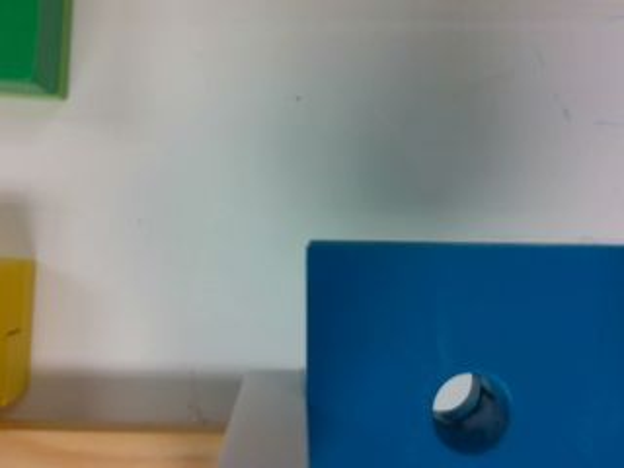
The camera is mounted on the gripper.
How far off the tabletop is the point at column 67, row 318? Around 0.0 centimetres
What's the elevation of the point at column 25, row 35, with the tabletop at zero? Around 2.9 centimetres
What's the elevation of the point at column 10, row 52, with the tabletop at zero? Around 2.9 centimetres
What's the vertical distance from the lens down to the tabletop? Around 23.1 centimetres
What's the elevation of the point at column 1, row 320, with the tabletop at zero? Around 2.4 centimetres
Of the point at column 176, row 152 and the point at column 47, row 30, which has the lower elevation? The point at column 176, row 152
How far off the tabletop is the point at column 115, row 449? Around 2.0 centimetres
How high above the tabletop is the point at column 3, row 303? Around 2.3 centimetres
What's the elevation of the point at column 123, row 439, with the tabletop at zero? Around 2.0 centimetres
